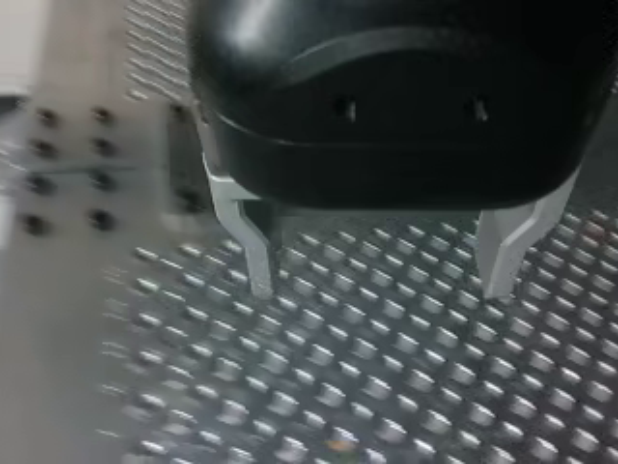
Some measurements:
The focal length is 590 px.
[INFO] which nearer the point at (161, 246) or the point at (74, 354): point at (74, 354)
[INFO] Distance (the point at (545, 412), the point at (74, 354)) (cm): 19.8
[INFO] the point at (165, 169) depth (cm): 32.7
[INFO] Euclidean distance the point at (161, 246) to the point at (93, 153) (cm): 8.1
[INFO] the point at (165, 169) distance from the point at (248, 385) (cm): 14.2
